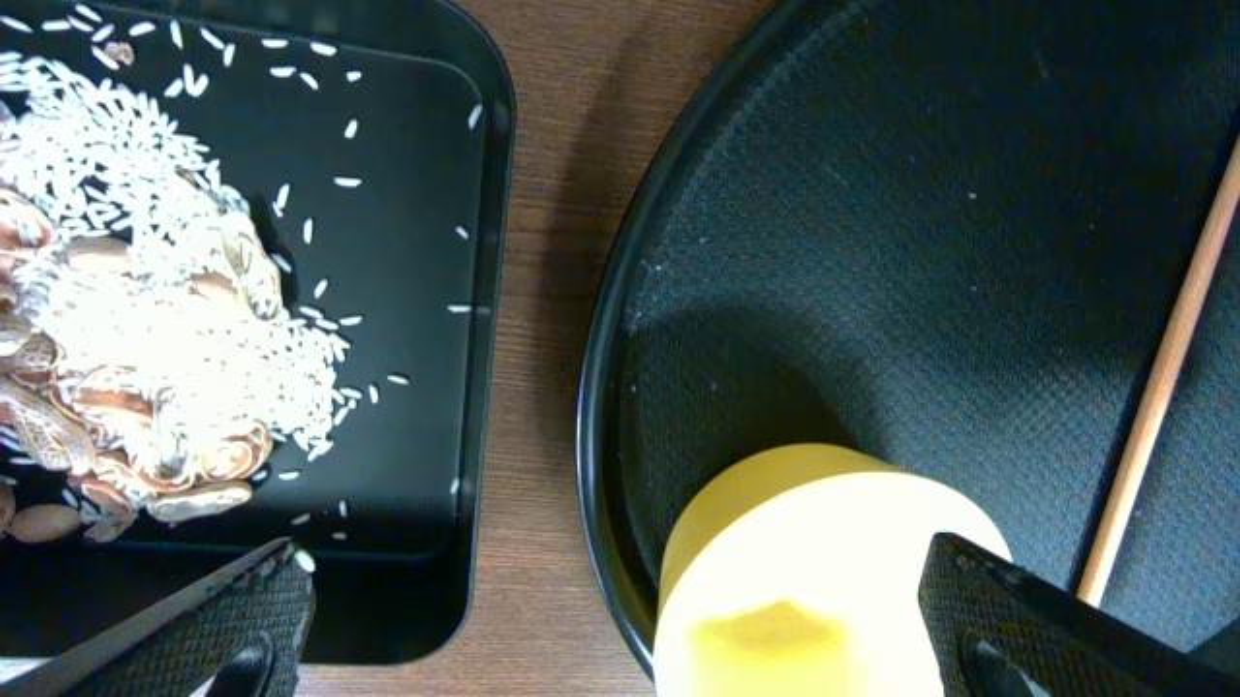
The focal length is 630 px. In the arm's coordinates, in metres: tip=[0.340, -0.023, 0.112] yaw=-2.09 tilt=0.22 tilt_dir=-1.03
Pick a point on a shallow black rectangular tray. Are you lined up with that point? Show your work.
Shallow black rectangular tray: pixel (429, 155)
Going straight down, the gripper lands at: (581, 371)
Gap right in the picture ≈ -0.045 m
Gap up in the picture ≈ 0.064 m
Picture right, in the arm's axes = (cos(yaw), sin(yaw)) = (cos(-2.09), sin(-2.09)) = (-0.496, -0.868)
Picture up, in the arm's axes = (-sin(yaw), cos(yaw)) = (0.868, -0.496)
Move = gap right × picture right + gap up × picture up = -0.045 × (-0.496, -0.868) + 0.064 × (0.868, -0.496) = (0.078, 0.007) m
New position = tip + move = (0.340, -0.023) + (0.078, 0.007) = (0.418, -0.016) m
Length of the move = √(0.078² + 0.007²) = 0.078 m
Lined up (within 0.02 m)? 0.078 ≥ 0.02, so no
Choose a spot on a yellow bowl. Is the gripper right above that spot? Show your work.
Yellow bowl: pixel (799, 545)
Going straight down, the gripper lands at: (581, 371)
Gap right in the picture ≈ 0.065 m
Gap up in the picture ≈ -0.048 m
Picture right, in the arm's axes = (cos(yaw), sin(yaw)) = (cos(-2.09), sin(-2.09)) = (-0.496, -0.868)
Picture up, in the arm's axes = (-sin(yaw), cos(yaw)) = (0.868, -0.496)
Move = gap right × picture right + gap up × picture up = 0.065 × (-0.496, -0.868) + (-0.048) × (0.868, -0.496) = (-0.074, -0.033) m
New position = tip + move = (0.340, -0.023) + (-0.074, -0.033) = (0.266, -0.056) m
Length of the move = √((-0.074)² + (-0.033)²) = 0.081 m
Lined up (within 0.02 m)? 0.081 ≥ 0.02, so no
